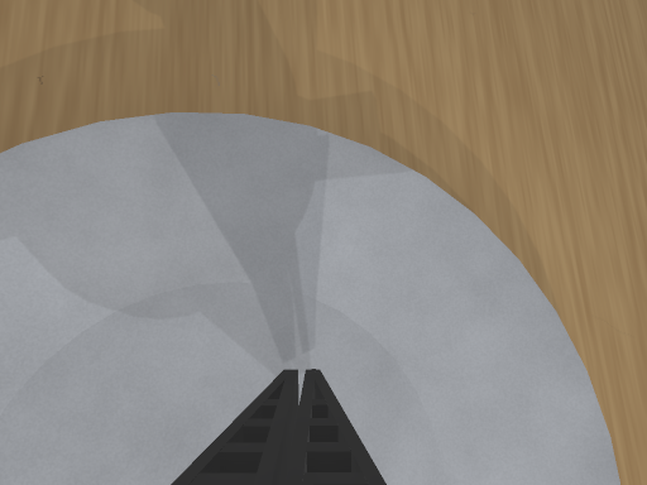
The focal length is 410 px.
(1) Is the surface at (633, 371) beyond where the jaws end up after a 0.02 m advance along their pointing direction? (yes/no)
Solution: Yes.
(2) Move the end effector until it points at the surface at (618, 66) — how far in each direction, sideways and vertical?
Solution: Right 0.15 m, then up 0.12 m.
(3) How far are the pincers' tips from the surface at (545, 292)?
Solution: About 0.10 m.
(4) In this picture, the surface at (633, 371) is left of the gripper or right?
Solution: Right.
(5) Is the gripper going to be short of the surface at (618, 66) even after moving 0.17 m in the direction it points? (yes/no)
Solution: No.
